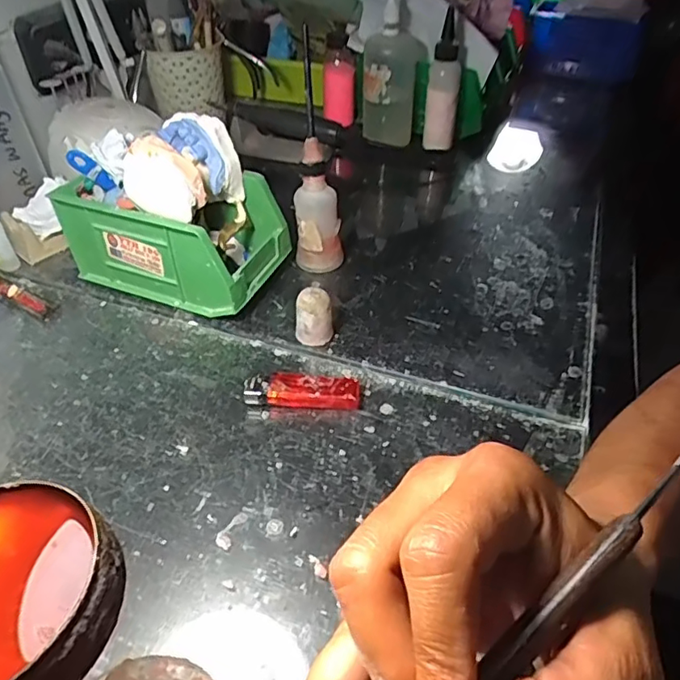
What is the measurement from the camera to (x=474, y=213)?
0.586m

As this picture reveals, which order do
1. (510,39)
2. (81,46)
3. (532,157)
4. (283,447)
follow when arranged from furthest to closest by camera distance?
(532,157) > (510,39) > (81,46) > (283,447)

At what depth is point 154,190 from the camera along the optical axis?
16.63 inches

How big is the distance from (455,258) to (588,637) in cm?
39.9

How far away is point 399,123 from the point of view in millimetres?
674

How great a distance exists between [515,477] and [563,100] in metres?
0.836

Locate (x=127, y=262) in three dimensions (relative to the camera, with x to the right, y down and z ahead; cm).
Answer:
(-18.0, -6.6, 47.0)

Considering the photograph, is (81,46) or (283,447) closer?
(283,447)

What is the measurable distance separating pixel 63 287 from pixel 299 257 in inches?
8.40

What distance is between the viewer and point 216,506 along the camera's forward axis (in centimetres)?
34.2

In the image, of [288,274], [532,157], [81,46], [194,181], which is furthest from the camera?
[532,157]

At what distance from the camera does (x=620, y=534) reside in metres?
0.168

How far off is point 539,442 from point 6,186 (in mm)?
542

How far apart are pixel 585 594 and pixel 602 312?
353 mm

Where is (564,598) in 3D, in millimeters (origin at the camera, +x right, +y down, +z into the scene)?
(64, 74, 159)

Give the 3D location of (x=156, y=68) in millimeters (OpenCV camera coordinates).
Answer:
(-214, -317, 648)

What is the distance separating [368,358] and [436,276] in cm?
11.9

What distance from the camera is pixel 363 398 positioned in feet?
1.333

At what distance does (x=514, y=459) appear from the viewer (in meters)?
0.177

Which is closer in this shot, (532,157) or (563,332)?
(563,332)

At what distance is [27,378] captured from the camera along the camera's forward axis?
16.53 inches

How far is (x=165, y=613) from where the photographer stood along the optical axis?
297 mm
